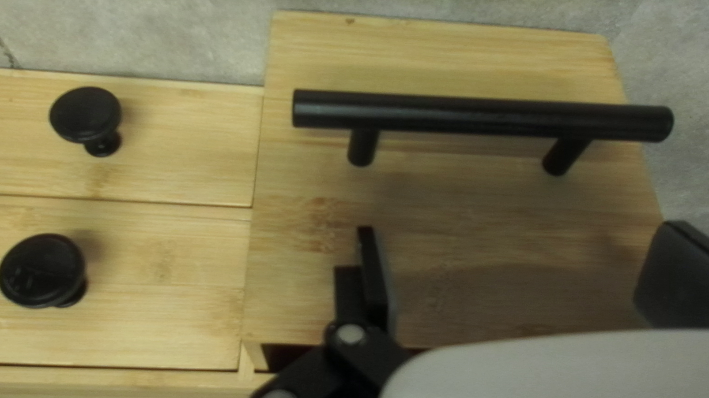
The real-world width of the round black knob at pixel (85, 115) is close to 0.03 metres.
